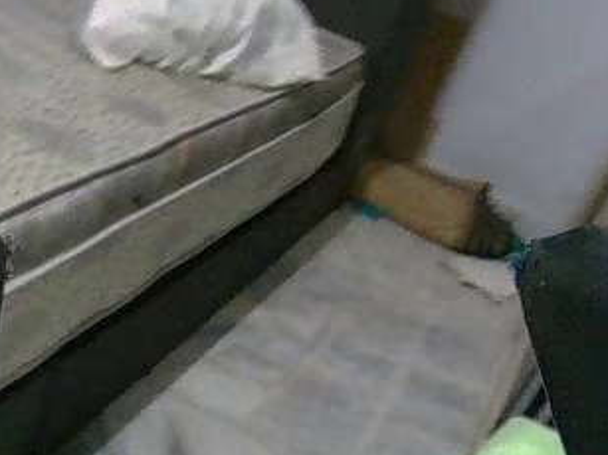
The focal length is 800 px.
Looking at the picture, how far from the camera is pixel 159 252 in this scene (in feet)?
3.327

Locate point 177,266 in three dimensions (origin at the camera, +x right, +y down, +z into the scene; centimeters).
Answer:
(-17.8, 5.3, 111.7)

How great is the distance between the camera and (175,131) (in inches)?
38.48

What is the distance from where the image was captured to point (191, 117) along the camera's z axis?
3.355 feet

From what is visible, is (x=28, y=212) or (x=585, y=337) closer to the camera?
(x=585, y=337)

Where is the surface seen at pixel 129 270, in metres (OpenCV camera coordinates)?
(-0.211, 0.051, 0.958)

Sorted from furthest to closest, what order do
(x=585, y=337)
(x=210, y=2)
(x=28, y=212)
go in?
(x=210, y=2)
(x=28, y=212)
(x=585, y=337)

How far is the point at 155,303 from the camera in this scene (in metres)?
1.071

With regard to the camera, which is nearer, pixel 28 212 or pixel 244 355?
pixel 28 212

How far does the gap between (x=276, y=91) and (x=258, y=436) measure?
0.501 m

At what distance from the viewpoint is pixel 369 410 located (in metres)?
1.283

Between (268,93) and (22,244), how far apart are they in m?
0.530

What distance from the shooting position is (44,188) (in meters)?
0.782

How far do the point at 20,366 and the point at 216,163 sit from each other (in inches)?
14.80

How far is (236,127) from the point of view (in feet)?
3.572

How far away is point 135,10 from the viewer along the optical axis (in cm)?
108.0

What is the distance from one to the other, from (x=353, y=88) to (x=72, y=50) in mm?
557

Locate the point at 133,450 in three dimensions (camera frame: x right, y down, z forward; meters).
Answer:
(-0.227, 0.295, 1.057)

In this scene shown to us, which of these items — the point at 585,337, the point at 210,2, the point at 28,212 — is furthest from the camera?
the point at 210,2

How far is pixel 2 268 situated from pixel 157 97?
971 mm

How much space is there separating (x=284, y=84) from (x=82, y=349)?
19.64 inches

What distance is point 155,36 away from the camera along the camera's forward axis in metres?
1.092
